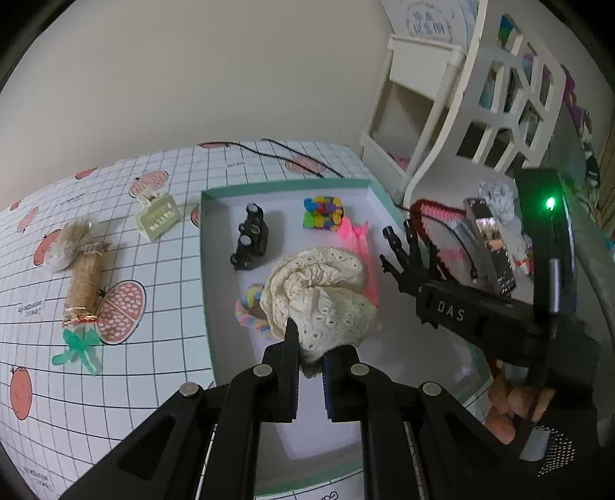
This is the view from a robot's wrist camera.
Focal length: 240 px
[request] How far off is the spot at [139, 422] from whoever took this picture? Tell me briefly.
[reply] Looking through the camera, the spot at [139, 422] is about 4.7 inches away.
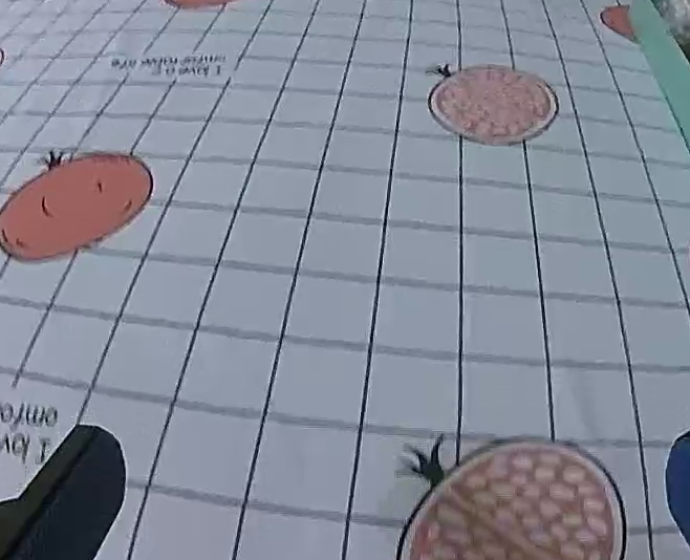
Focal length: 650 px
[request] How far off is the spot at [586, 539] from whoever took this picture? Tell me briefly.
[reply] Looking through the camera, the spot at [586, 539] is about 6.4 inches away.
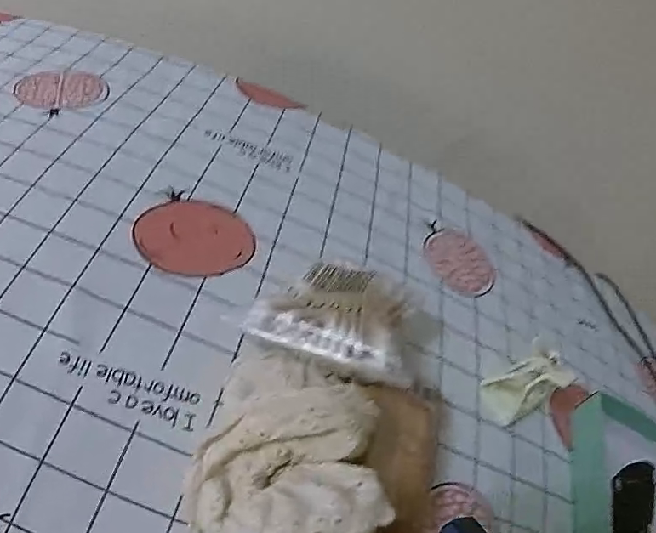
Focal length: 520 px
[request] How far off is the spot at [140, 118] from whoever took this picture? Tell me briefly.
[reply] Looking through the camera, the spot at [140, 118] is about 13.9 inches away.
